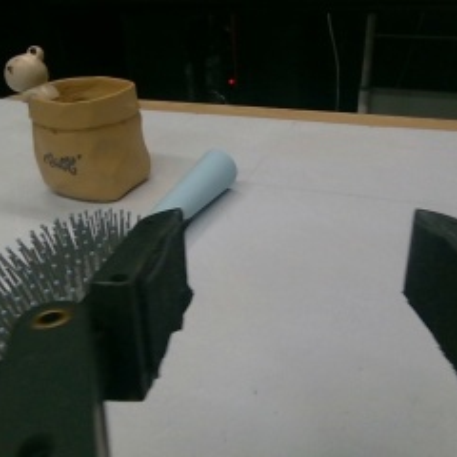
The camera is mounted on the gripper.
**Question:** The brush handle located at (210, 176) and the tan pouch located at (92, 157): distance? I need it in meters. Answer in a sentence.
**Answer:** In the real scene, the brush handle located at (210, 176) and the tan pouch located at (92, 157) are separated by 0.083 m, point to point.

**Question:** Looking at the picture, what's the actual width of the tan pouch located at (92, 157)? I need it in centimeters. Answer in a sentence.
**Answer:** The breadth of the tan pouch located at (92, 157) is about 7.5 cm.

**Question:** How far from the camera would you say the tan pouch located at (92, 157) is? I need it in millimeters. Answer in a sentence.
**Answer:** The tan pouch located at (92, 157) has a depth from the camera of 288 mm.

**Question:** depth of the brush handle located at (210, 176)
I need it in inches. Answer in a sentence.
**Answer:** Relative to the camera, the brush handle located at (210, 176) sits at a depth of 11.3 in.

